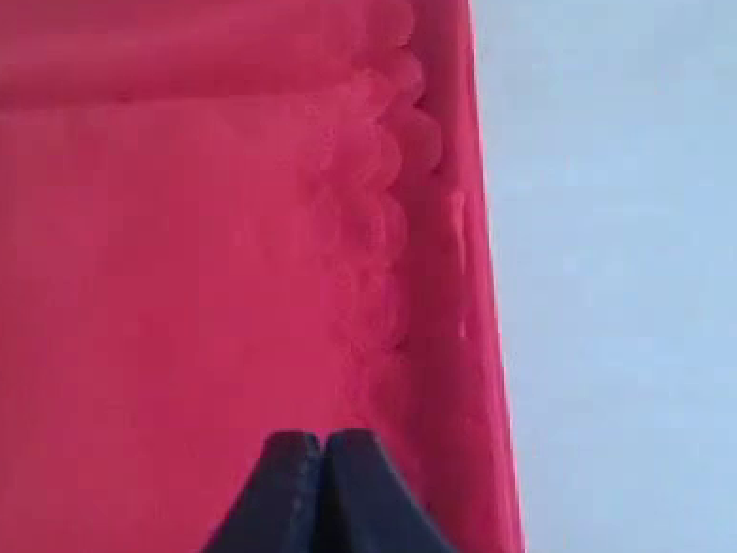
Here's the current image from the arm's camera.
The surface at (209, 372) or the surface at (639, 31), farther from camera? the surface at (639, 31)
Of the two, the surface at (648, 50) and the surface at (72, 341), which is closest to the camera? the surface at (72, 341)
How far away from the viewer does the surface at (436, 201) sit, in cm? 41.9cm
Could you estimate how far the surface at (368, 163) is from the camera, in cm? 42.9cm
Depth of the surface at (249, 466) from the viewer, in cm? 38.1cm
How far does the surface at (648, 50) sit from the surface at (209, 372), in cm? 27.1cm
